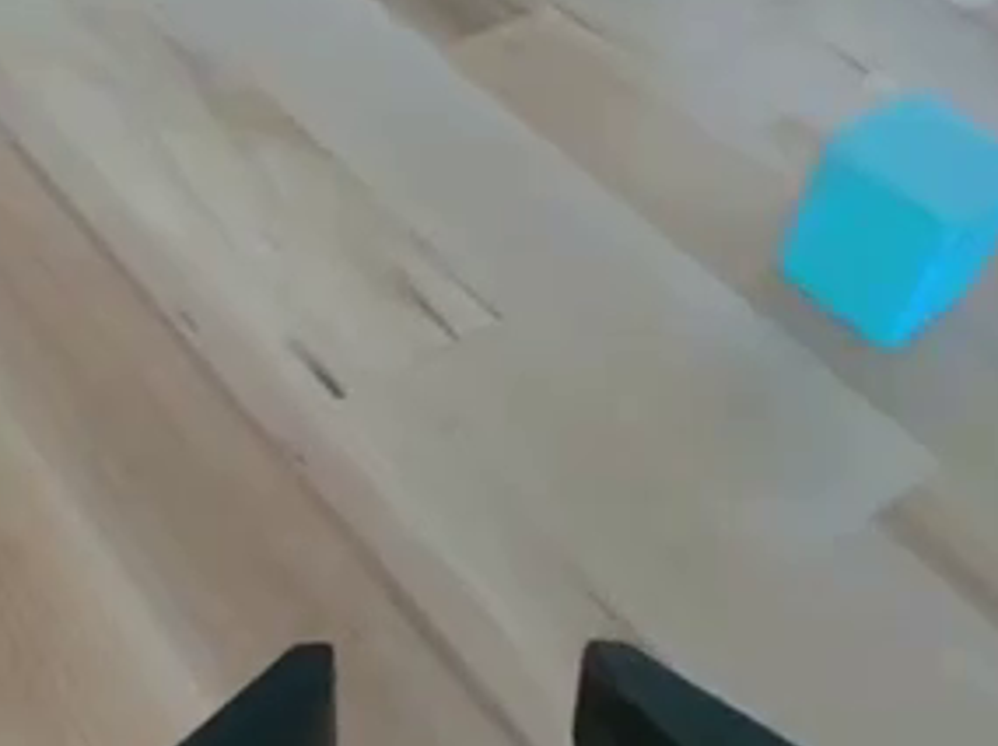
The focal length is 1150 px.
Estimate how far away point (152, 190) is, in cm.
23.2
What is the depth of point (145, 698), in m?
0.165
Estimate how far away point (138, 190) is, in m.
0.232
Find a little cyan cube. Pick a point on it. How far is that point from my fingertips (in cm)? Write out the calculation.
Where the fingertips would meet: at (463, 696), depth ~ 10.9 cm
Little cyan cube: at (915, 197), depth ~ 19.6 cm
Ahead = object depth - fingertip depth = 19.6 - 10.9 = 8.7 cm
Right of the fingertips ~ 8.7 cm
Down from the fingertips ~ -7.1 cm
Straight-line distance = sqrt(ahead**2 + right**2 + down**2) = sqrt(8.7**2 + 8.7**2 + (-7.1)**2) = 14.2 cm
